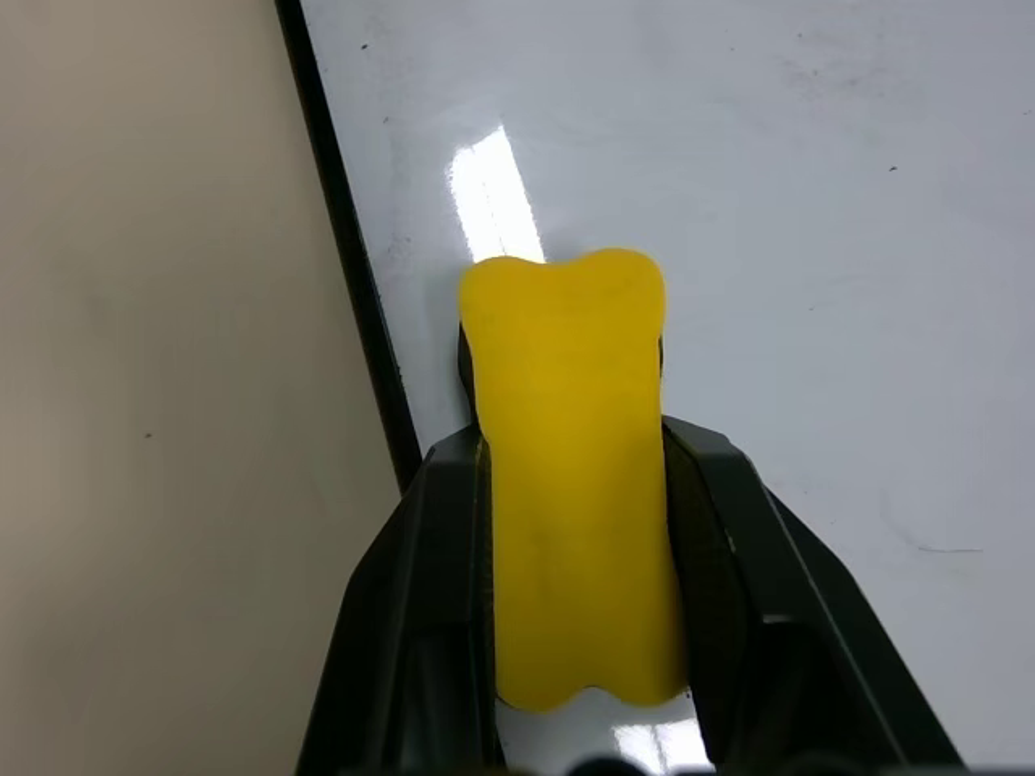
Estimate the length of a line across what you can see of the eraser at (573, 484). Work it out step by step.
Real size ~ 5.9 cm
Endpoints: (560, 262), (585, 688)
Apparent size = sqrt((585 - 560)**2 + (688 - 262)**2) = 427 px
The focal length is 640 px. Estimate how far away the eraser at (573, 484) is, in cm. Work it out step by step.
Depth = focal length * real size / apparent size = 640 * 5.9 / 427 = 8.8 cm
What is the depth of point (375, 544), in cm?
7.2
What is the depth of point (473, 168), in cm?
11.3
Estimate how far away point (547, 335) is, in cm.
9.2
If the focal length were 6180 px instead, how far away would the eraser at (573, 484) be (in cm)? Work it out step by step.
Depth = focal length * real size / apparent size = 6180 * 5.9 / 427 = 85.4 cm
